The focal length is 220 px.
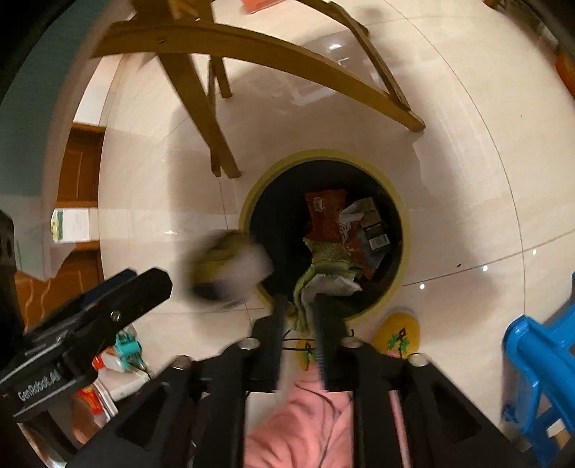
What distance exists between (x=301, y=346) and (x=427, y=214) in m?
0.44

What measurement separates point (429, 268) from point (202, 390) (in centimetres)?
48.4

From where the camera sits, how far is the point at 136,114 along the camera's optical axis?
972 millimetres

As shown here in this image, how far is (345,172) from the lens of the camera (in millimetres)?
311

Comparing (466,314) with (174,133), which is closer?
(466,314)

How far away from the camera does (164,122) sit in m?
0.80

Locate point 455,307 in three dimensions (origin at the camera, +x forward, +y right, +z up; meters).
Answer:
(0.396, 0.362, -0.139)

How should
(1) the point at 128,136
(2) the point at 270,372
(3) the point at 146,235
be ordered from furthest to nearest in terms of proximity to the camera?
(1) the point at 128,136
(3) the point at 146,235
(2) the point at 270,372

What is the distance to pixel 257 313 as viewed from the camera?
62.7 centimetres

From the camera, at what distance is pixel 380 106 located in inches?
11.54

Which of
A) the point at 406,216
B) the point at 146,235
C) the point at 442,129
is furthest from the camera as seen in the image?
the point at 146,235

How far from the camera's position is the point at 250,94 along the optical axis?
22.59 inches

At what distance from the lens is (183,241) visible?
74.5 centimetres

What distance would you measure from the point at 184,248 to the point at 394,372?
2.684 ft

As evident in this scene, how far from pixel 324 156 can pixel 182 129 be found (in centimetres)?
78.2

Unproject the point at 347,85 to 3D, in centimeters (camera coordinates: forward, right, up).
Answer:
(23.5, 6.8, 21.8)

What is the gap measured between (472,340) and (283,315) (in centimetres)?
55.0

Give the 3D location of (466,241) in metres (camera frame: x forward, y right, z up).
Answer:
(0.379, 0.368, 0.012)

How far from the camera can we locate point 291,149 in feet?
1.76

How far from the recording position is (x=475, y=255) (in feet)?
1.21

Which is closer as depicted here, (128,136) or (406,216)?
(406,216)

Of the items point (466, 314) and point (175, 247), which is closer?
point (466, 314)

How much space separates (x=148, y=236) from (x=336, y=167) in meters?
0.93
